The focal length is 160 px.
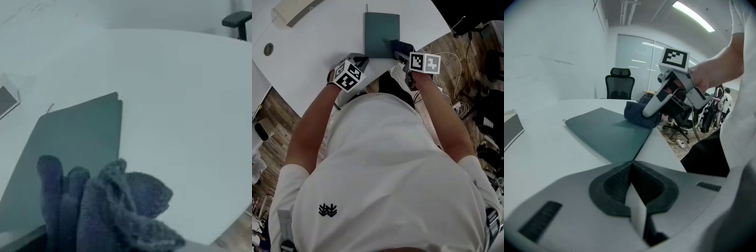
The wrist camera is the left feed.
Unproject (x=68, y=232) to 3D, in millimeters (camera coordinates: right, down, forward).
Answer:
(-29, 59, 75)

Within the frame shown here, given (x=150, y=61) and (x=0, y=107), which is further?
(x=0, y=107)

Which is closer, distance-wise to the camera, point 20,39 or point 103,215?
point 103,215

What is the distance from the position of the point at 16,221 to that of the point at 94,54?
0.388 m

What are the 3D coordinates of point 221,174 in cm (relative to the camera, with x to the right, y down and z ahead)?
(7.7, 3.6, 12.6)

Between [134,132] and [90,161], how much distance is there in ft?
0.186

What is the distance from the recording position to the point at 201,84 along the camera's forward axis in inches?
8.01

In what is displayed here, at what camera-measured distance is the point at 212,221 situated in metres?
0.104

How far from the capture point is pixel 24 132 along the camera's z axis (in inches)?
10.46

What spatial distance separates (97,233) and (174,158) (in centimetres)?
9.8

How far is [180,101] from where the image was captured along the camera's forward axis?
7.66 inches

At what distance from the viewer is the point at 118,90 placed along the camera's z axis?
0.251 metres

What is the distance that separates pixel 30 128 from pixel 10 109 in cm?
16.0

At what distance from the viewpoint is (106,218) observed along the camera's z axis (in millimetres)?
76

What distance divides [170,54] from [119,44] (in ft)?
0.536

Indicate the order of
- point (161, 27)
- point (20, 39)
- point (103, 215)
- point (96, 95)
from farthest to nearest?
point (161, 27)
point (20, 39)
point (96, 95)
point (103, 215)

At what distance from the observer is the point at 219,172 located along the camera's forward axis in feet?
0.417

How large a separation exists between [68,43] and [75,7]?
0.386 ft

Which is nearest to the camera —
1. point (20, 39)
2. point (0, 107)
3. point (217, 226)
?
point (217, 226)

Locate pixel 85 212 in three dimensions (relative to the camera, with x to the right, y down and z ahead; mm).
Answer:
(-19, 45, 76)

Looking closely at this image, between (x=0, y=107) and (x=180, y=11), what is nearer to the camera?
(x=0, y=107)

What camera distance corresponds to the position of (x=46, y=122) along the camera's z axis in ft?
0.800

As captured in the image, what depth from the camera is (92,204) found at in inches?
3.09
